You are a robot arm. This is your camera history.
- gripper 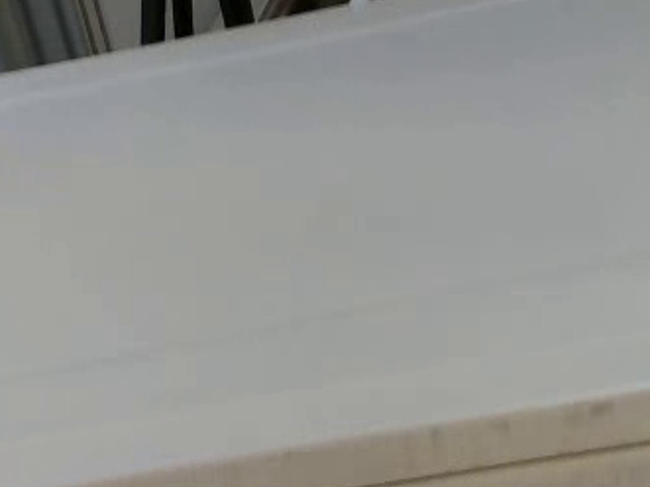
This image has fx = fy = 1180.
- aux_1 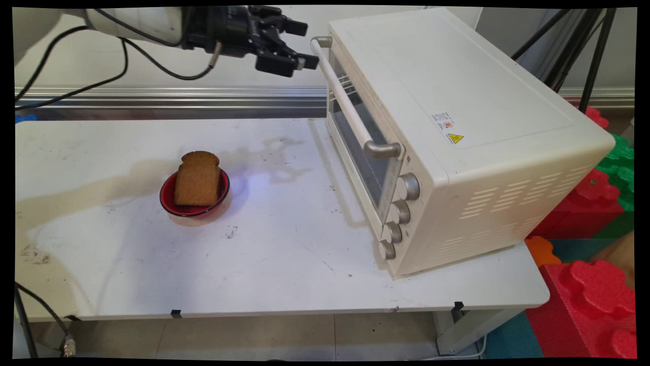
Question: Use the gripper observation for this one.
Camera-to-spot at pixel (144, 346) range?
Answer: 13.8 in.

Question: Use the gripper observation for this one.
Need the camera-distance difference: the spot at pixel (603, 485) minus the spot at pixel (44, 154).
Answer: -7.4 in.

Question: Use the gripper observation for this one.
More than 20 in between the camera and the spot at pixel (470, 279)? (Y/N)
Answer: N.

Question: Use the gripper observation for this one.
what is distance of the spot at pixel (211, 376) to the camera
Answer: 13.0 in.

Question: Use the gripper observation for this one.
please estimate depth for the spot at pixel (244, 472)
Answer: 11.7 in.

